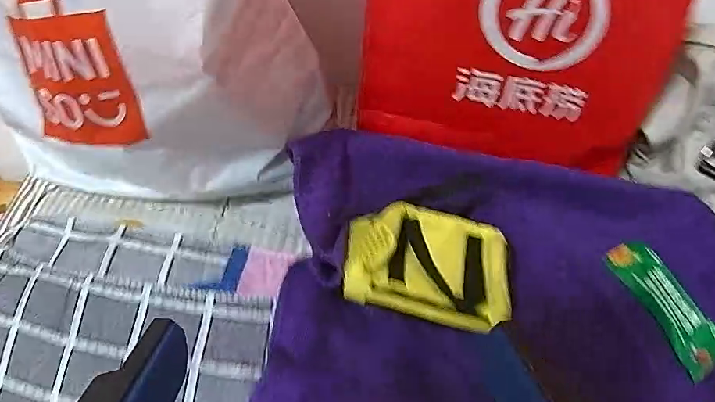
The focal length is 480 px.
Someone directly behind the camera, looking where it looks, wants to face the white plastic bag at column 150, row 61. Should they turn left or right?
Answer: Left.
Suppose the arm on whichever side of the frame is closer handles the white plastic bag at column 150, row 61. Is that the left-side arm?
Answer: Yes.
